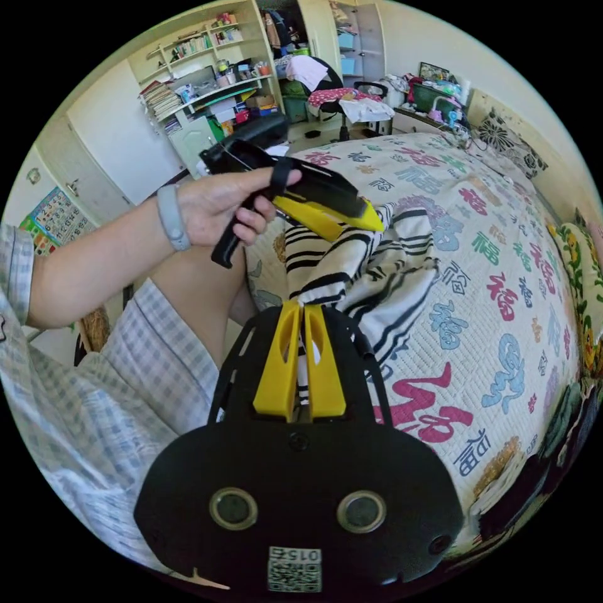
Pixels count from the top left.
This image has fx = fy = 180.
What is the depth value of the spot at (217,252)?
6.9 inches
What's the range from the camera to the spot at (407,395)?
7.5 inches
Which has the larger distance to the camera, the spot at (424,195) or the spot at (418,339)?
The spot at (424,195)
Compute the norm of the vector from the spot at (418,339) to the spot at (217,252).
10.9 inches
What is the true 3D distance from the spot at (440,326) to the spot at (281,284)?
9.9 inches
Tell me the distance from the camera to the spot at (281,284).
10.8 inches
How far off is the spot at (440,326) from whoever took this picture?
8.4 inches
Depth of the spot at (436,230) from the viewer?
10.8 inches
